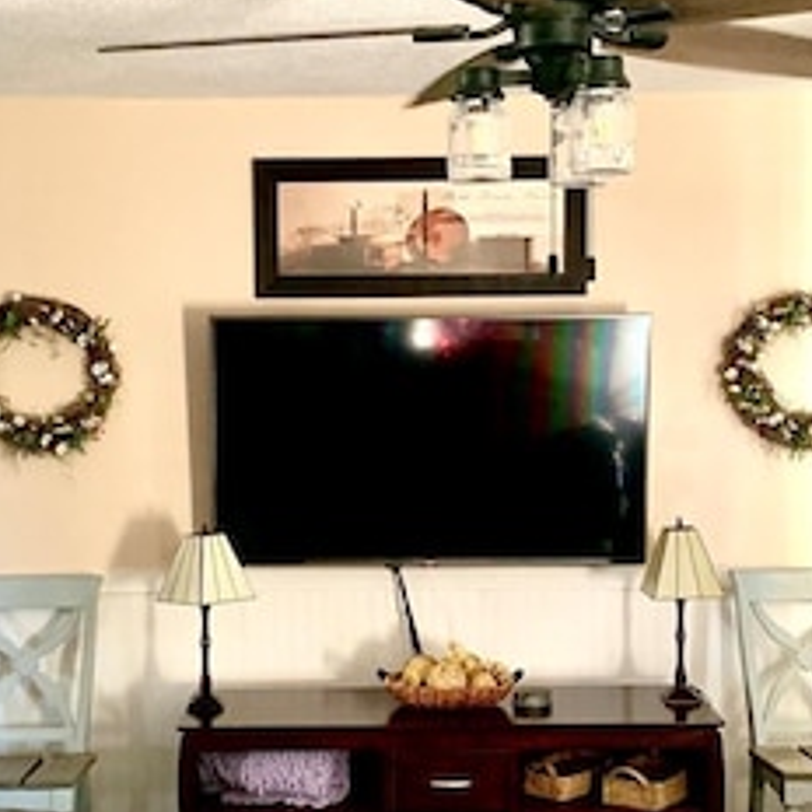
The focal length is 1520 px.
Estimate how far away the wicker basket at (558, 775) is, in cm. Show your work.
Opposite edges: (522, 778), (594, 778)
Physical span ≈ 21.0 cm
Span in pixels = 594 - 522 = 72 px
Distance = focal length · physical span / span in pixels = 1520 · 21.0 / 72 = 443.3 cm
